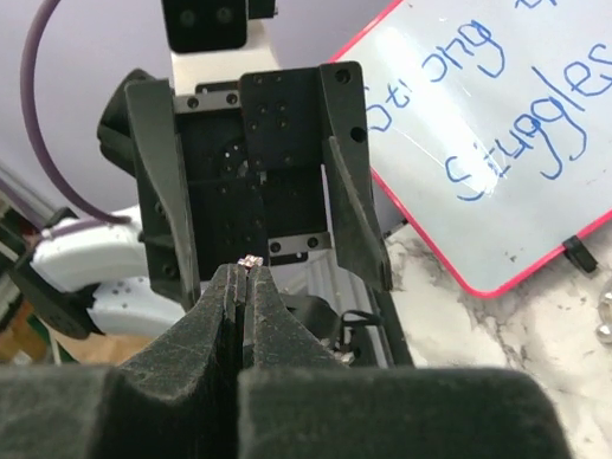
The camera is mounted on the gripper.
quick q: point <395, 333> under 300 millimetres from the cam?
No.

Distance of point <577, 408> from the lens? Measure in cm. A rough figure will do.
41 centimetres.

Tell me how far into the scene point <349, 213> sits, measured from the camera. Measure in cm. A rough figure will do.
22 centimetres.

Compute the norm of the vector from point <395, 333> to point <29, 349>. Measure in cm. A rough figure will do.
211 centimetres.

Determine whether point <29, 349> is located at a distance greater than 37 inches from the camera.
Yes.

